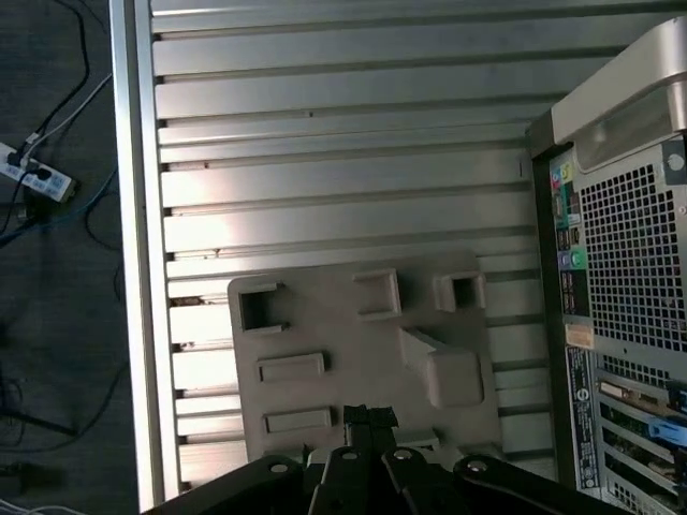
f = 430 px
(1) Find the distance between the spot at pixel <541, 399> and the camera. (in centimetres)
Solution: 37.3 centimetres or so.
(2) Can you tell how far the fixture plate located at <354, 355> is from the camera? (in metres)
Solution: 0.363 metres or so.
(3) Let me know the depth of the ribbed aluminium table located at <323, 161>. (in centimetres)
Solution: Around 37.7 centimetres.
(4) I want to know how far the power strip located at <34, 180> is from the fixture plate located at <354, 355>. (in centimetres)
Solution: 122.4 centimetres or so.
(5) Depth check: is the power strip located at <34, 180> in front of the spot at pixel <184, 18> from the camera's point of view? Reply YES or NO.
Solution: NO
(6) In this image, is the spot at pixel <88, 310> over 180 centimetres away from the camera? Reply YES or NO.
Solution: NO
